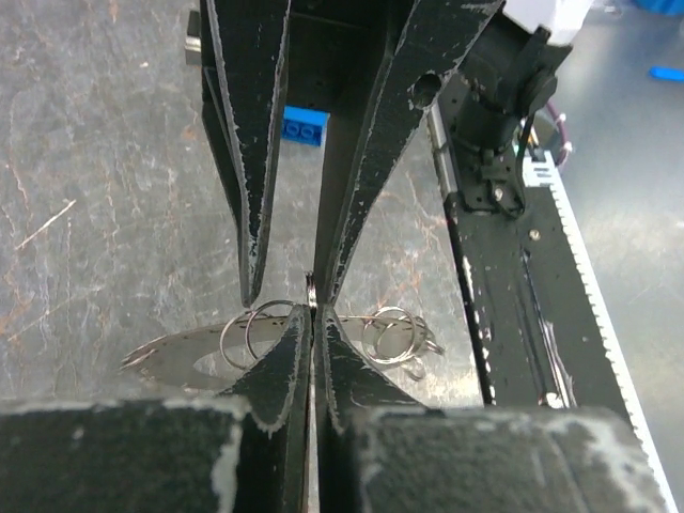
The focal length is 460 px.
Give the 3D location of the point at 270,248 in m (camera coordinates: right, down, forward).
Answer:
(-0.068, -0.007, 0.435)

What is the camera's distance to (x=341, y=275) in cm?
14.8

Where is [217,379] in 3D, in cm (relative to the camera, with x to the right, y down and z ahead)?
(-10.2, 10.1, 37.2)

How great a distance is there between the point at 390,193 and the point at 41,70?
0.426m

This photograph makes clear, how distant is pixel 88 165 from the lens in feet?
1.503

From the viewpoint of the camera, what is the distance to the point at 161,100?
510mm

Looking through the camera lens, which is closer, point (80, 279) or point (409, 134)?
point (409, 134)

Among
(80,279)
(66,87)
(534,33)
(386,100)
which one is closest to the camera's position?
(386,100)

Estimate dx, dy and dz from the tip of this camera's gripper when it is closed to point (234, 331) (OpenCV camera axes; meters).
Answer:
(-0.083, 0.045, 0.242)

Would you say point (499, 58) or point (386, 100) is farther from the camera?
point (499, 58)

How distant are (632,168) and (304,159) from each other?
1.205ft

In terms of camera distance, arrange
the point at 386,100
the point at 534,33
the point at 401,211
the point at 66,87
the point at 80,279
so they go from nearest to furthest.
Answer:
the point at 386,100
the point at 534,33
the point at 80,279
the point at 401,211
the point at 66,87

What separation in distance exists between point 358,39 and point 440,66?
0.113 feet

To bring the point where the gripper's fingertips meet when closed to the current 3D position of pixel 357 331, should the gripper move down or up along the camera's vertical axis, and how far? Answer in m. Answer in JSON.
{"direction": "down", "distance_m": 0.046}

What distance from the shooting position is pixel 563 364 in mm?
409

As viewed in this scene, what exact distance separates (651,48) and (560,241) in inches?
14.54

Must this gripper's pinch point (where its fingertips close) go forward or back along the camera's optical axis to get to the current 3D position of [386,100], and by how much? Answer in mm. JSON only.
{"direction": "back", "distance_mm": 26}

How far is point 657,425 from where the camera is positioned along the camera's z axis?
39.3 centimetres

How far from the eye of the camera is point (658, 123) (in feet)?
1.873

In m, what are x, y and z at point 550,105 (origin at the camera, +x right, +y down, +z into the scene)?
(0.246, -0.179, 0.556)

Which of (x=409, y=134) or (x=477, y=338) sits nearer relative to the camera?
(x=409, y=134)

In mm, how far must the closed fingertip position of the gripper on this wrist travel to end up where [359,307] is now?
270

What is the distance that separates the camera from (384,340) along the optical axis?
402 mm

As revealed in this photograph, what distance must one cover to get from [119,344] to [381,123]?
1.105 ft

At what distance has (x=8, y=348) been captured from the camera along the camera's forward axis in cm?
36.4

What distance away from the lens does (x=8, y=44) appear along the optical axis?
528mm

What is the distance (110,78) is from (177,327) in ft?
1.053
